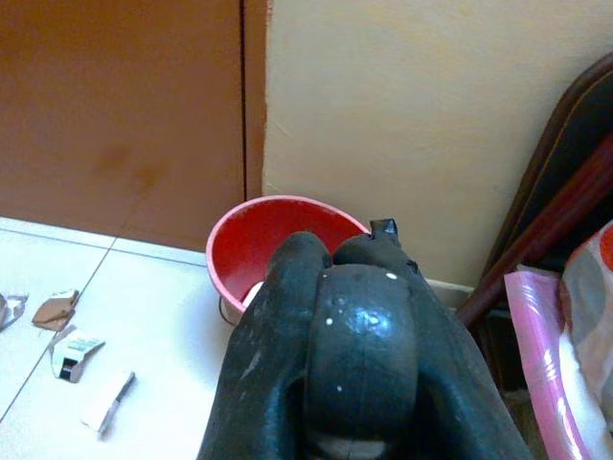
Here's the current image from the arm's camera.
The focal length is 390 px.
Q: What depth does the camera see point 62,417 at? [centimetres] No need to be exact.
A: approx. 70 centimetres
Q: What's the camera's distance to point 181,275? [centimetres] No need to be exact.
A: approx. 92 centimetres
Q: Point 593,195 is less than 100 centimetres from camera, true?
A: yes
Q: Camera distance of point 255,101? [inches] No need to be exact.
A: approx. 25 inches
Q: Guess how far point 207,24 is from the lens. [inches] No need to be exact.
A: approx. 22 inches
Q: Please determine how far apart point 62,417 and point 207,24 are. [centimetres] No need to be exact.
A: approx. 72 centimetres
